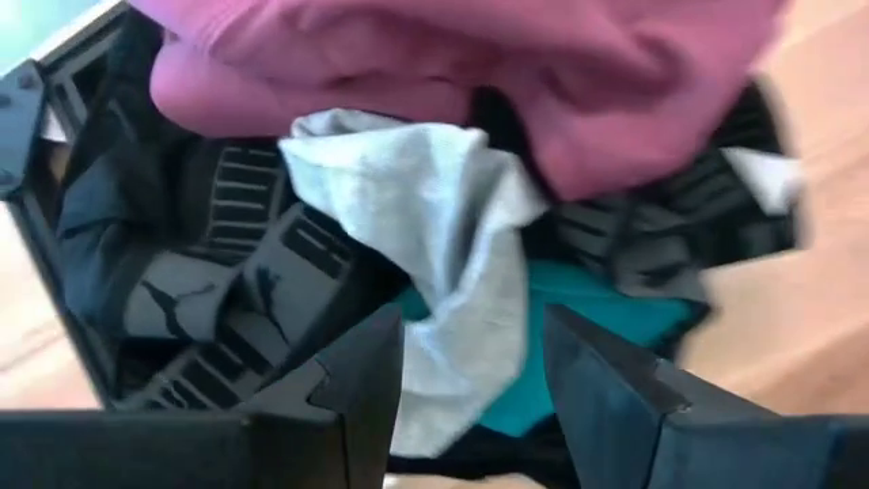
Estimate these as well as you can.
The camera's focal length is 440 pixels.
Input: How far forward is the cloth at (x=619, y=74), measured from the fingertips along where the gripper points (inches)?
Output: 1.3
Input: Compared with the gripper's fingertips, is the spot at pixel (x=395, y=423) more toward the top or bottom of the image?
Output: bottom
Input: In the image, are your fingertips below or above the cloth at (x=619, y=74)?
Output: below
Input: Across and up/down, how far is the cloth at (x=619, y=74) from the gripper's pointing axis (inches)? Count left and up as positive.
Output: (-1.6, 2.3)
